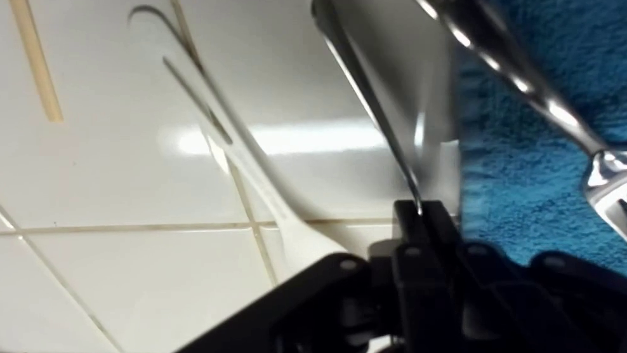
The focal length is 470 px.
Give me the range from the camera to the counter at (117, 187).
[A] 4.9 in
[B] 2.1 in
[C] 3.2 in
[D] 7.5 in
[D]
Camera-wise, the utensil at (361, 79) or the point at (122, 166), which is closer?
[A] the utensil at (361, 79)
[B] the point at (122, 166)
[A]
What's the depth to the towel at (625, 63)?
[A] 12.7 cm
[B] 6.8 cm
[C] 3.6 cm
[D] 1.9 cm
[A]
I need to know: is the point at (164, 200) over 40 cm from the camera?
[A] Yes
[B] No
[B]
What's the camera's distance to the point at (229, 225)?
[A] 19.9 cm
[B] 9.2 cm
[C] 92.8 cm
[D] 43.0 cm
[A]
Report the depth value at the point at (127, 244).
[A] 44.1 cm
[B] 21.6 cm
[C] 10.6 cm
[B]
